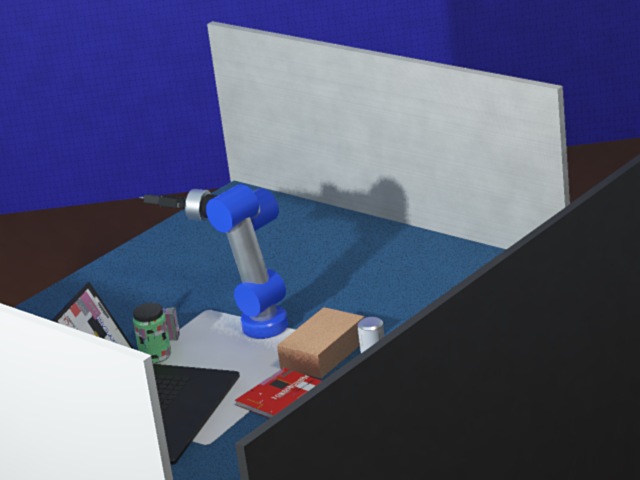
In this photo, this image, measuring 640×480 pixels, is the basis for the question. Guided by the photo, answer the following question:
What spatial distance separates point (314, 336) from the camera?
405.0 cm

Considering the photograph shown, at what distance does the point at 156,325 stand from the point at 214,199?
30.2cm

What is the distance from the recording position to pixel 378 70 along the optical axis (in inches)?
176.18

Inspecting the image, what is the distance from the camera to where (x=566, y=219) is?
386.4 cm

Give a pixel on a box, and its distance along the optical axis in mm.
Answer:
[320, 343], 4019 mm

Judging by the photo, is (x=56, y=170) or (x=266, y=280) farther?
(x=56, y=170)

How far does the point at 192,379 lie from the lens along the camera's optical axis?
404.1 cm

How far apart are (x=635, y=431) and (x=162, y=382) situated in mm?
1091

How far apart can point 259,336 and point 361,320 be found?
33.4cm

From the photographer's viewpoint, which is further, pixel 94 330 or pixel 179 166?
pixel 179 166

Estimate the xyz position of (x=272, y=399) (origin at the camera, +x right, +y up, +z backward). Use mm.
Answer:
(-99, -332, -3927)

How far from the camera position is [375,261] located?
14.655 ft

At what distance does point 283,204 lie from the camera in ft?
15.786

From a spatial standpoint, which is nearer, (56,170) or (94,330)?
(94,330)

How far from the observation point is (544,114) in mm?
4200

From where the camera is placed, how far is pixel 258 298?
4.137m

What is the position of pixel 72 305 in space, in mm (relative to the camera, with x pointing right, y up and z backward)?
(-526, -139, -4008)

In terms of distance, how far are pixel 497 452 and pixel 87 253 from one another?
2.700 meters
